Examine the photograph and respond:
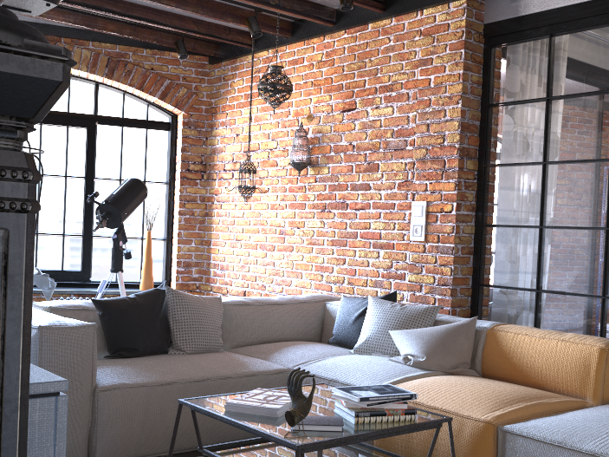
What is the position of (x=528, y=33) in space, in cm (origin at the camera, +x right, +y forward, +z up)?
(134, 460, 116)

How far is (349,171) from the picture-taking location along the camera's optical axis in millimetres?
5510

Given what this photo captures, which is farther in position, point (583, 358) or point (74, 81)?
point (74, 81)

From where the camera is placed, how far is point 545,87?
450 centimetres

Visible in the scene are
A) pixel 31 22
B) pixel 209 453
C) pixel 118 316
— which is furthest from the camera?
pixel 31 22

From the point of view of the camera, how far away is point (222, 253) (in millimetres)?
6774

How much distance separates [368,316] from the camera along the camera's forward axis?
177 inches

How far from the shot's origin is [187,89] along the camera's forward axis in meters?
6.93

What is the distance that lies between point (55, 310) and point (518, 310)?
8.68ft

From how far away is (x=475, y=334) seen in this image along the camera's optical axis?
413 cm

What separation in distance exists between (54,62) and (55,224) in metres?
43.9

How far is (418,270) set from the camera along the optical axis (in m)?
4.95

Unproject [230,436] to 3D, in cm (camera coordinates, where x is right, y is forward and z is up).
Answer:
(-37, 385, -105)

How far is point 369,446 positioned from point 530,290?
181cm

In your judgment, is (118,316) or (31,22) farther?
(31,22)

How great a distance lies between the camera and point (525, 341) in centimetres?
388

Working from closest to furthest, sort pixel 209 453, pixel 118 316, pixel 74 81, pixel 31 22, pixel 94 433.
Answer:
pixel 209 453
pixel 94 433
pixel 118 316
pixel 31 22
pixel 74 81

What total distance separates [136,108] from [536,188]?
4120 centimetres

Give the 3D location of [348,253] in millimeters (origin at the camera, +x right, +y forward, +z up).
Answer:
(316, 5480, -180)

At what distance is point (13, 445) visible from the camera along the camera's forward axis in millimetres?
819

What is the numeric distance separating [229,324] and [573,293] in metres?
2.03

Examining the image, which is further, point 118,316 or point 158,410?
point 118,316

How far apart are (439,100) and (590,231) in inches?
50.2
